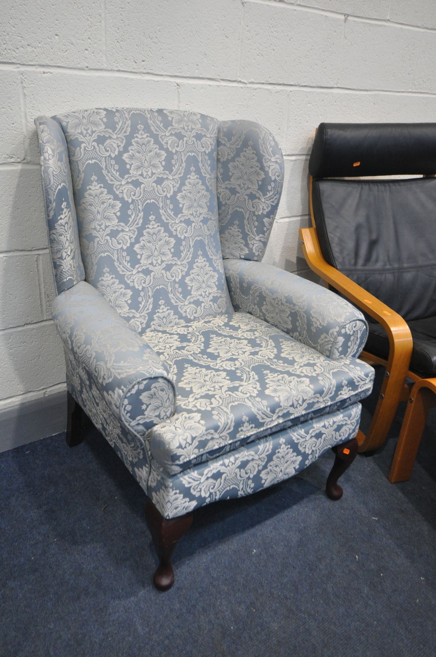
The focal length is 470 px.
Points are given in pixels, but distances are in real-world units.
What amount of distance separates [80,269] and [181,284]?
11.5 inches

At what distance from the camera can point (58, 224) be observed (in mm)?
1074

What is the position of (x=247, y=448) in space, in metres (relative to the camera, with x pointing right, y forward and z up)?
(0.06, 0.99, -0.25)

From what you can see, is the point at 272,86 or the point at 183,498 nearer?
the point at 183,498

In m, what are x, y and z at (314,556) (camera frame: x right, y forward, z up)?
(0.23, 1.13, -0.55)

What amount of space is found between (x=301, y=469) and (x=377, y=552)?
297 millimetres

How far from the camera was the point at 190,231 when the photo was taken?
4.44ft

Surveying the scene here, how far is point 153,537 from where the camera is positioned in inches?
38.6

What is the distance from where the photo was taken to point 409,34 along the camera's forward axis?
1712 millimetres

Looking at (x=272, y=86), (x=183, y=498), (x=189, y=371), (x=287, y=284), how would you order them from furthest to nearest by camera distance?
(x=272, y=86) → (x=287, y=284) → (x=189, y=371) → (x=183, y=498)

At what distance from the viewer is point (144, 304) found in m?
1.29

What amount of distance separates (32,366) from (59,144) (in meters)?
0.67

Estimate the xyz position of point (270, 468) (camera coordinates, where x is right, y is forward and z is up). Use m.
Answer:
(0.11, 1.03, -0.31)

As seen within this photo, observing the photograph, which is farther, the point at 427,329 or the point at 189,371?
the point at 427,329

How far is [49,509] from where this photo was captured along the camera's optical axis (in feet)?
4.02

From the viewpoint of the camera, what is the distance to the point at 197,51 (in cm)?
134

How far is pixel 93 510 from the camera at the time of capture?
4.03ft

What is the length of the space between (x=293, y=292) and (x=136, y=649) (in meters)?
0.87

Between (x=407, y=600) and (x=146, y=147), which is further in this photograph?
(x=146, y=147)

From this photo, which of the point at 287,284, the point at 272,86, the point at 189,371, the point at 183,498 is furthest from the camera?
the point at 272,86

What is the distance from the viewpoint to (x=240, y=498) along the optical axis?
1296mm

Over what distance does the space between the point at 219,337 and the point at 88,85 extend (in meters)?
0.74

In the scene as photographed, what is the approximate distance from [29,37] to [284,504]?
1.33 m
